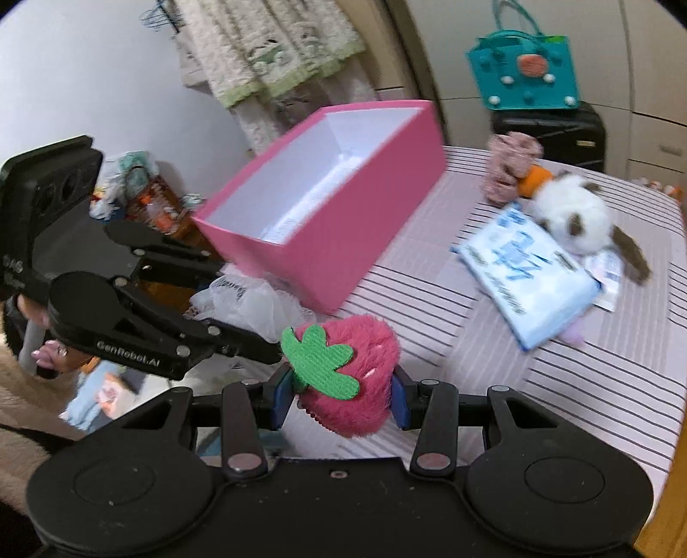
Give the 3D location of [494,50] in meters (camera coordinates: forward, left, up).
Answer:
(0.571, -0.410, 0.649)

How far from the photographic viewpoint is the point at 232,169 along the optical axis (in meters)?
1.494

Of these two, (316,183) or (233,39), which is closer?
(316,183)

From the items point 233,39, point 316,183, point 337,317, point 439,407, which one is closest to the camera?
point 439,407

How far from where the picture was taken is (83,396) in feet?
2.412

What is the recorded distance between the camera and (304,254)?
0.273m

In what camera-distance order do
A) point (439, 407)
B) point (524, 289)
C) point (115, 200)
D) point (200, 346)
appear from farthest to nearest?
point (115, 200) → point (524, 289) → point (200, 346) → point (439, 407)

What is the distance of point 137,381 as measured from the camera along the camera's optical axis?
759 millimetres

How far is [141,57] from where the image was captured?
0.915 m

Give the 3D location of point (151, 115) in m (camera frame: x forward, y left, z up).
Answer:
(1.090, 0.843, 0.825)

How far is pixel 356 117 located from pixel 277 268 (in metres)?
0.302

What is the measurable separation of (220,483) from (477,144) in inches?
49.89

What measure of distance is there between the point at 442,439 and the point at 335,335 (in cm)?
7.8

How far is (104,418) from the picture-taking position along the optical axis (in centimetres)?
69.4

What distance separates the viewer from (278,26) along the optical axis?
734mm

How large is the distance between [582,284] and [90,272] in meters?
0.321

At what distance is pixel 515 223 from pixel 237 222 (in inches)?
13.96

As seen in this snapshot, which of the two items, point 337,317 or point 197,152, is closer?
point 337,317

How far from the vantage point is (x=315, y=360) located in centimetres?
12.8

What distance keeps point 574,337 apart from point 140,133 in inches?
62.43

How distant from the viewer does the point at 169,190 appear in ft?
3.640

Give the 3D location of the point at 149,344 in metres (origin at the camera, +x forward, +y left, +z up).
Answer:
(0.127, 0.086, -0.021)

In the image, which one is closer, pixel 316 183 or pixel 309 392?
pixel 309 392
